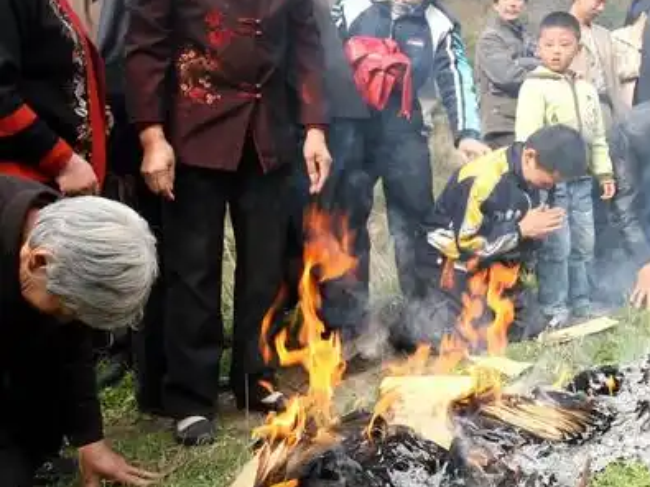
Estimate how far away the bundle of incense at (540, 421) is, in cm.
310.2
